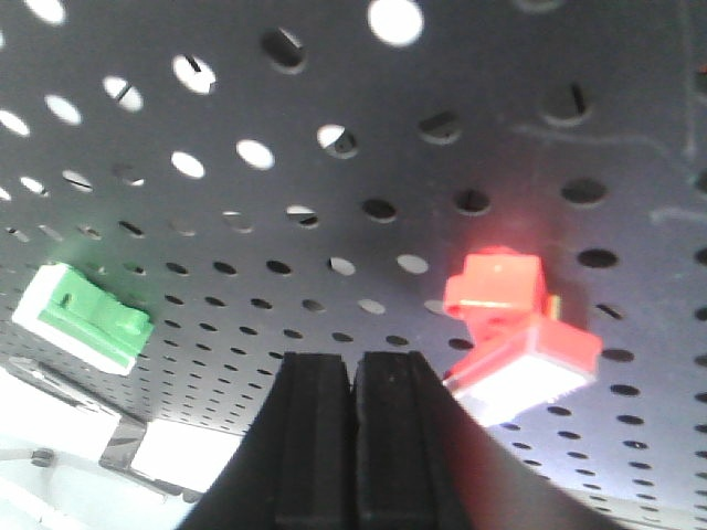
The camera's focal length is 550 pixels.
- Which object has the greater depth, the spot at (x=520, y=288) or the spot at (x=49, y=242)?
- The spot at (x=49, y=242).
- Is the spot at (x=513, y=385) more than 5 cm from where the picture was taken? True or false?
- True.
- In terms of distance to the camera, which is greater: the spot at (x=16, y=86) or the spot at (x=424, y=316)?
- The spot at (x=424, y=316).
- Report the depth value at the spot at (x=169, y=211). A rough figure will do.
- 12 cm.
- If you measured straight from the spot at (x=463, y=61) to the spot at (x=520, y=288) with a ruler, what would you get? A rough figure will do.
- 4 cm.
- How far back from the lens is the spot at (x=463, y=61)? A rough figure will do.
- 7 cm.
